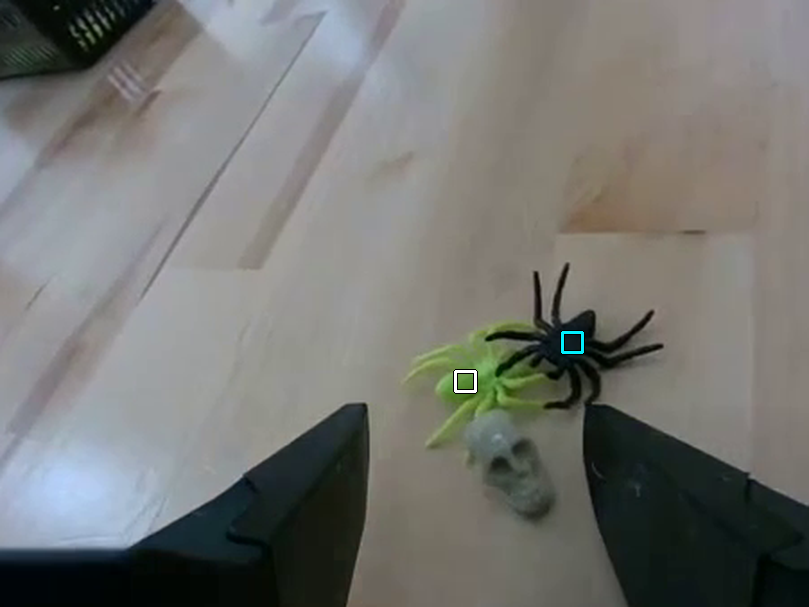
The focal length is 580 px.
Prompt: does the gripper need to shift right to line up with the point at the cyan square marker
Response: Yes.

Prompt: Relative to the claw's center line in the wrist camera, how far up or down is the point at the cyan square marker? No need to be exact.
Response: Up: 0.01 m.

